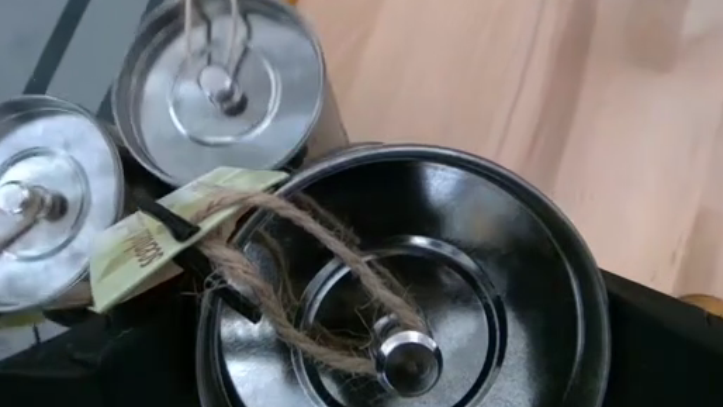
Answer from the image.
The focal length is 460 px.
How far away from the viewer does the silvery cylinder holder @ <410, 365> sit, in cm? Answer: 8.2 centimetres
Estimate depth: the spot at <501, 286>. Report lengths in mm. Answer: 96 millimetres
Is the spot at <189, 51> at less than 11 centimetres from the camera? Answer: nope
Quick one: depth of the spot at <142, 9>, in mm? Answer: 1404 millimetres
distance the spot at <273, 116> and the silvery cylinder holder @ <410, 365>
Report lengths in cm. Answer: 9.8 centimetres
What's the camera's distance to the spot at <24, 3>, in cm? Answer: 144.2 centimetres
